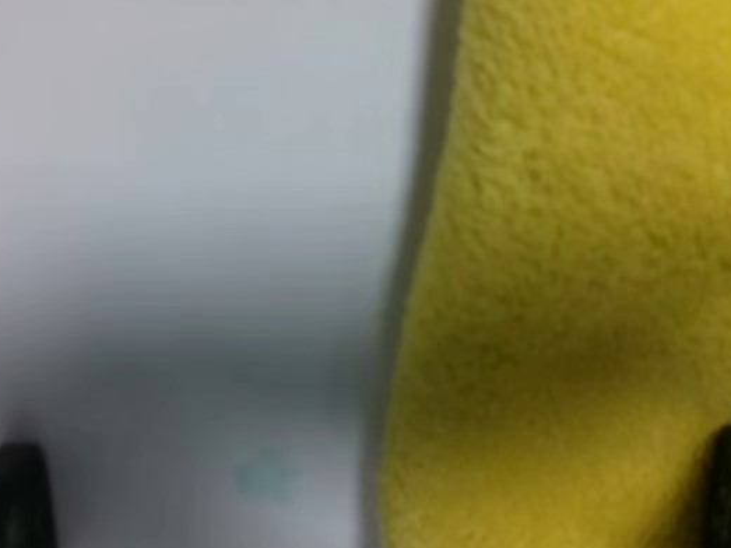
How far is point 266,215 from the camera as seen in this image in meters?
0.107

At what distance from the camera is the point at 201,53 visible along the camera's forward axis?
0.325 ft

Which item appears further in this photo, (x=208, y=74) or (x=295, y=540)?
(x=295, y=540)

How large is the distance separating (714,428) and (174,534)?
0.077 meters

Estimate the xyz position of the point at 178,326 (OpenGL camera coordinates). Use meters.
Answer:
(-0.025, -0.007, -0.113)

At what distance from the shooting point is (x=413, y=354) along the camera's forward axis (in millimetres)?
110

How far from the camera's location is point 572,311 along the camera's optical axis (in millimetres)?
105

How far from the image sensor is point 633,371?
4.27 inches

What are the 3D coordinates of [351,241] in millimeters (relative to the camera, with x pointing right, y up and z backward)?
(-2, 4, -108)

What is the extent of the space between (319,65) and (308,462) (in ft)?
0.183

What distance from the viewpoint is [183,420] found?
118 mm

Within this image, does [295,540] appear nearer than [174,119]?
No

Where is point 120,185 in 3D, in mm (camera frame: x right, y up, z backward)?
(-30, 11, -105)

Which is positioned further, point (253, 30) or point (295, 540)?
point (295, 540)

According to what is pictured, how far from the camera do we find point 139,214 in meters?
0.107

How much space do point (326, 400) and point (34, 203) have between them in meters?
0.046

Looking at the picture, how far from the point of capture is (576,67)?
0.097 metres

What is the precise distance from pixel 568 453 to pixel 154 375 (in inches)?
2.20

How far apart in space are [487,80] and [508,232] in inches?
0.71

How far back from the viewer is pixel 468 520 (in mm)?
114

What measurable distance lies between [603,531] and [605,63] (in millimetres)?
61
